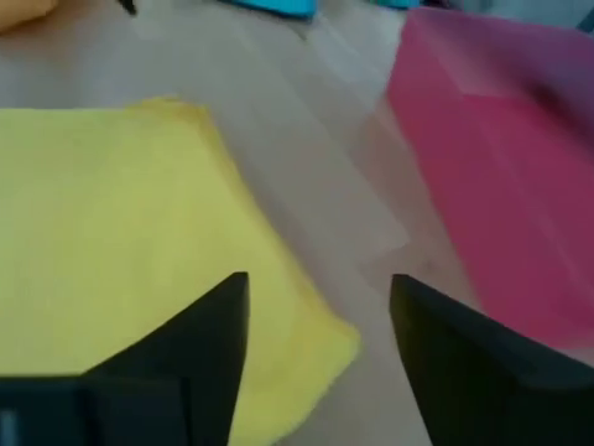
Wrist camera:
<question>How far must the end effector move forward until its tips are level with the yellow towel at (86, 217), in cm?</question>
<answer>9.1cm ahead.</answer>
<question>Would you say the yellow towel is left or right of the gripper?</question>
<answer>Left for the yellow towel.</answer>
